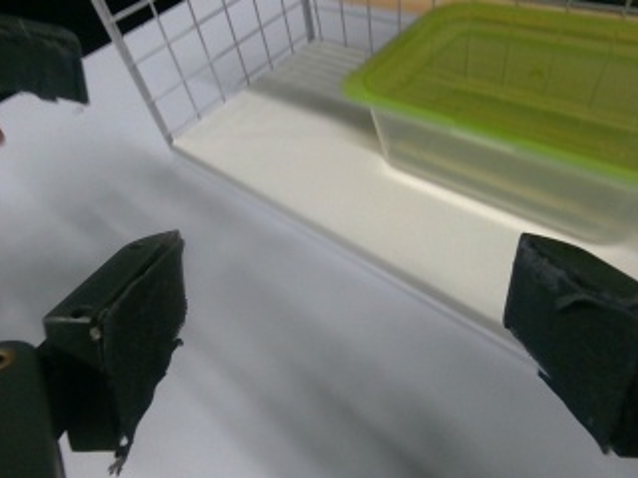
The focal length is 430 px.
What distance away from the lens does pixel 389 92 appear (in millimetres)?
216

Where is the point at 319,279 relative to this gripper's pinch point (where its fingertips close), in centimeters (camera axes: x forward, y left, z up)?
(10.8, 0.4, -1.4)

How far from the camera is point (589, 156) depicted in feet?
0.524

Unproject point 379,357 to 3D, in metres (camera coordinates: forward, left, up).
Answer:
(0.190, -0.026, -0.052)

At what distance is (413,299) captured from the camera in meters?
0.206

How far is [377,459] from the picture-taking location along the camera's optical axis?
16.4cm

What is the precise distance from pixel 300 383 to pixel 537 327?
123 mm

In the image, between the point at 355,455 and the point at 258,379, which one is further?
the point at 258,379

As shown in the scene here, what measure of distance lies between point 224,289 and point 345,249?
0.219 ft

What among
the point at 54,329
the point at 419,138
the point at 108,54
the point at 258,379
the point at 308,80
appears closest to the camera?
the point at 54,329

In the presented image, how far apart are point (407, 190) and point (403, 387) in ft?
0.337

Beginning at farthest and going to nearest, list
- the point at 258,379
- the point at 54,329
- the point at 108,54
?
the point at 108,54 > the point at 258,379 > the point at 54,329

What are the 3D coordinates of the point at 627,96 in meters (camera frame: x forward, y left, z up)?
(0.235, -0.163, 0.076)

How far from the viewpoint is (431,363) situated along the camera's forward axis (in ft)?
0.607

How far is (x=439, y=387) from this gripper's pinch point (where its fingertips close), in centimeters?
9.6

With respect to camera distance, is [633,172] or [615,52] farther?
[615,52]

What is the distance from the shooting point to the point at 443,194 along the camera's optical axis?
228 millimetres

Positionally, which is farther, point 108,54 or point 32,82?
point 108,54

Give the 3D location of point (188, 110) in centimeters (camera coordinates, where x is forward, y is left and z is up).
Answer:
(32.4, 9.9, 9.7)

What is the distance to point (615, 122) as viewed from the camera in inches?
9.53

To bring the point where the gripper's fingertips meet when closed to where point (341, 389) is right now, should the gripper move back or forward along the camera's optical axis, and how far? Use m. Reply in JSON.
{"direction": "forward", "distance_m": 0.071}

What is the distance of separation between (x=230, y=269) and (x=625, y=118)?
230 mm

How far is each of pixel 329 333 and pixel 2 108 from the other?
40.2 cm

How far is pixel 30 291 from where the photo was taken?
24.4 cm

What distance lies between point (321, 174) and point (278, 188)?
0.027m

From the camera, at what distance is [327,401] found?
7.13 inches

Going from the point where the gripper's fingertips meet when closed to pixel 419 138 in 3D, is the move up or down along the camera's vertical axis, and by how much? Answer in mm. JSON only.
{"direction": "up", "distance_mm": 55}
